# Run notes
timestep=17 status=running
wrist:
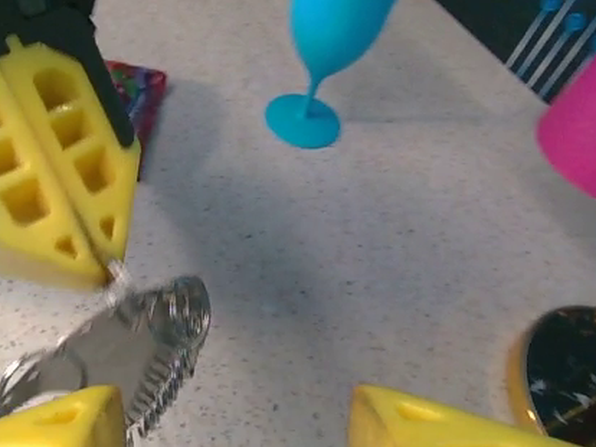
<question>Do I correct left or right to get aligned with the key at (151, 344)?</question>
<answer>left</answer>
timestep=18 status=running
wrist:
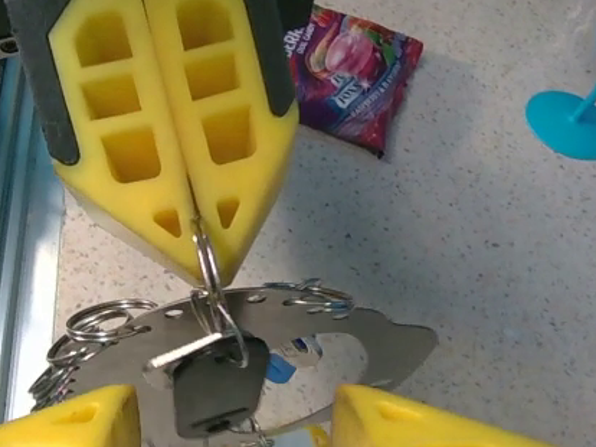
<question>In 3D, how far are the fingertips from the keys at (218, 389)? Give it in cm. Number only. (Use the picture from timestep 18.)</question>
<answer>4.4</answer>
